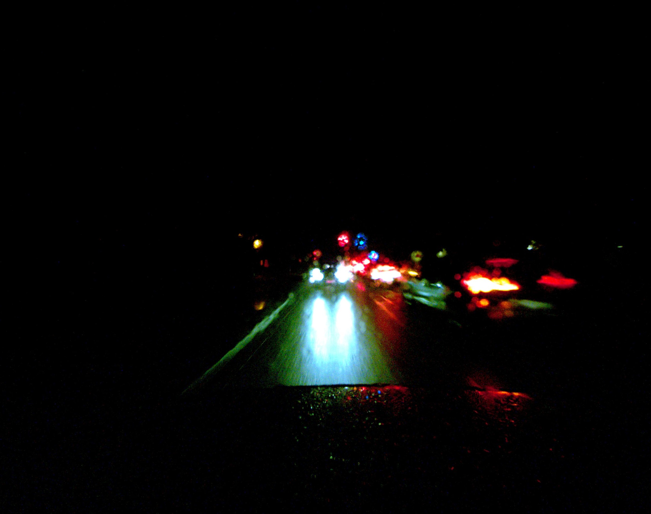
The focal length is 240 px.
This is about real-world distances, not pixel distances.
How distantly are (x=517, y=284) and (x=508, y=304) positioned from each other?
14.9 inches

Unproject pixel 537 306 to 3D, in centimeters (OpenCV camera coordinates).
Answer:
(372, 86, 408)

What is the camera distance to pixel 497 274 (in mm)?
4315

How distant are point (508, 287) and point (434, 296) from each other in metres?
2.08

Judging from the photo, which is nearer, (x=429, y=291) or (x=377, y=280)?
(x=429, y=291)

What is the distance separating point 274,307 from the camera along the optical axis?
28.4ft

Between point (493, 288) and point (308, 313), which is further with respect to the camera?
point (308, 313)

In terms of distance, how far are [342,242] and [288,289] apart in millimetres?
35894

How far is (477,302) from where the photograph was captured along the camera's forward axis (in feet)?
14.5

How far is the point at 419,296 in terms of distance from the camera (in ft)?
23.0

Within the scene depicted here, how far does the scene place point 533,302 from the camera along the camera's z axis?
13.2 feet

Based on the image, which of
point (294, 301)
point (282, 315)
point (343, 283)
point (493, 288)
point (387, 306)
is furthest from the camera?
point (343, 283)

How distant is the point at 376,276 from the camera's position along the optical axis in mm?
13516

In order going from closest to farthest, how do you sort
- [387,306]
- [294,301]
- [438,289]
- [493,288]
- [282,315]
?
[493,288]
[438,289]
[282,315]
[387,306]
[294,301]

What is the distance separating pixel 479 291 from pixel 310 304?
6.40 m

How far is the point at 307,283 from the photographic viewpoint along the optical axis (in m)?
17.8

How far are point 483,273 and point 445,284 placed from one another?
107cm

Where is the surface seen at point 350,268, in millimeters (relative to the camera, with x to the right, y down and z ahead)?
(3310, 1471, 31214)

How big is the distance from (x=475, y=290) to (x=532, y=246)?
236ft

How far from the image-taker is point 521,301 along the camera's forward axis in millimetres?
4071

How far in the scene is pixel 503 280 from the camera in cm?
421

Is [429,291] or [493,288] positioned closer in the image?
[493,288]

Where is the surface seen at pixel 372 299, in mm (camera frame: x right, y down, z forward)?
(2065, 1845, 10343)
